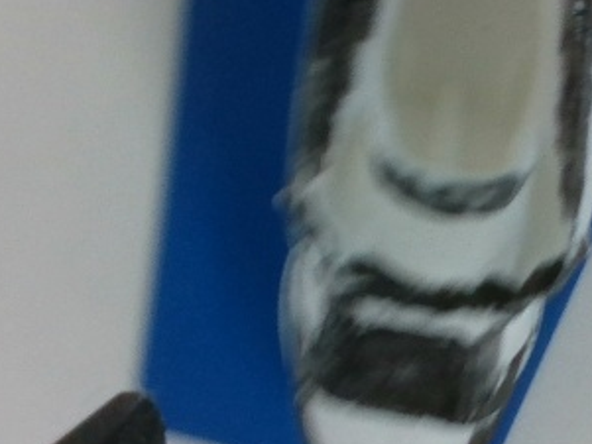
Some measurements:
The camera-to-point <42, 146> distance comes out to two hundred ten millimetres.
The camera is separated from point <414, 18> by one hundred forty-four millimetres.
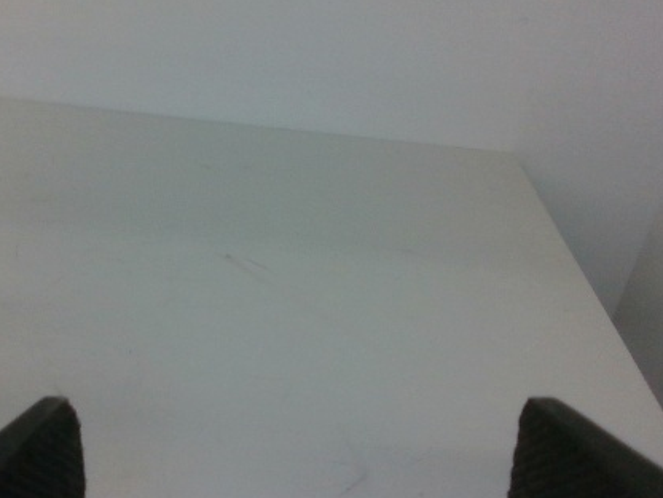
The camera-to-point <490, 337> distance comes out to four hundred five millimetres.
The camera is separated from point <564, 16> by six hundred five millimetres.
